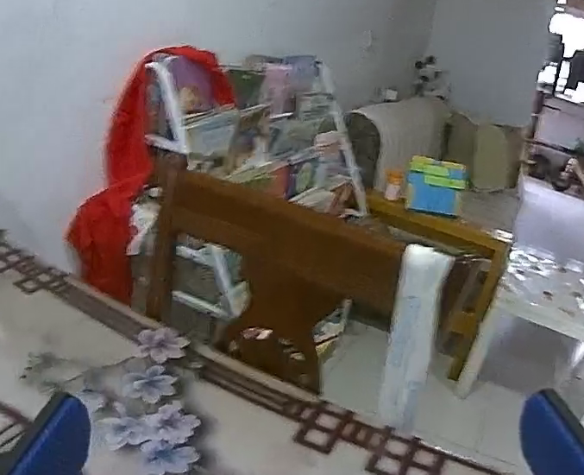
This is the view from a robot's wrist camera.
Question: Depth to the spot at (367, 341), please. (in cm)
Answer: Roughly 212 cm.

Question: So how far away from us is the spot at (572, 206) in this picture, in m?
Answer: Maybe 4.91 m.

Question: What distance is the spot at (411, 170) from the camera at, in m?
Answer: About 1.83 m from the camera.

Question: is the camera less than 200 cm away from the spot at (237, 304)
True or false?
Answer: true

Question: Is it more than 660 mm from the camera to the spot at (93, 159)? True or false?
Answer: true

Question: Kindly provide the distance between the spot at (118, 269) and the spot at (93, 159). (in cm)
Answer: I'd say 25 cm.

